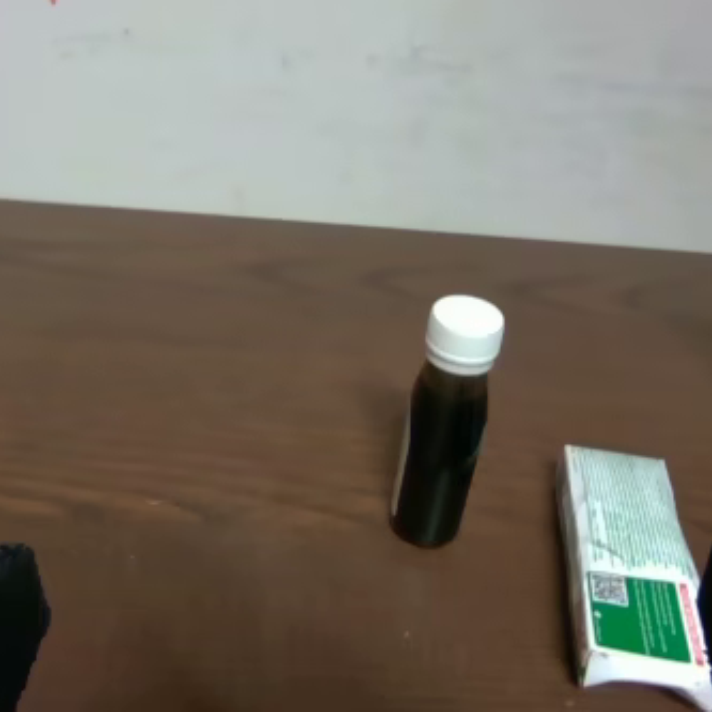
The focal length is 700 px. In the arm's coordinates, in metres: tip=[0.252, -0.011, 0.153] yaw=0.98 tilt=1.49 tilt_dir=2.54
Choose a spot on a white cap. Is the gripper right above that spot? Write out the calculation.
White cap: at (467, 317)
Where the gripper would land: below the image
Error right in the image ≈ 0.049 m
Error up in the image ≈ 0.170 m
Image right, in the arm's axes = (cos(yaw), sin(yaw)) = (cos(0.98), sin(0.98)) = (0.557, 0.830)
Image up, in the arm's axes = (-sin(yaw), cos(yaw)) = (-0.830, 0.557)
Move = error right × image right + error up × image up = 0.049 × (0.557, 0.830) + 0.170 × (-0.830, 0.557) = (-0.114, 0.135) m
New position = tip + move = (0.252, -0.011) + (-0.114, 0.135) = (0.138, 0.124) m
Distance to move = √((-0.114)² + 0.135²) = 0.177 m
Lined up (within 0.02 m)? 0.177 ≥ 0.02, so no
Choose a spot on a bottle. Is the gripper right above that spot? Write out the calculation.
Bottle: at (447, 409)
Where the gripper would land: below the image
Error right in the image ≈ 0.047 m
Error up in the image ≈ 0.159 m
Image right, in the arm's axes = (cos(yaw), sin(yaw)) = (cos(0.98), sin(0.98)) = (0.557, 0.830)
Image up, in the arm's axes = (-sin(yaw), cos(yaw)) = (-0.830, 0.557)
Move = error right × image right + error up × image up = 0.047 × (0.557, 0.830) + 0.159 × (-0.830, 0.557) = (-0.106, 0.128) m
New position = tip + move = (0.252, -0.011) + (-0.106, 0.128) = (0.146, 0.117) m
Distance to move = √((-0.106)² + 0.128²) = 0.166 m
Lined up (within 0.02 m)? 0.166 ≥ 0.02, so no
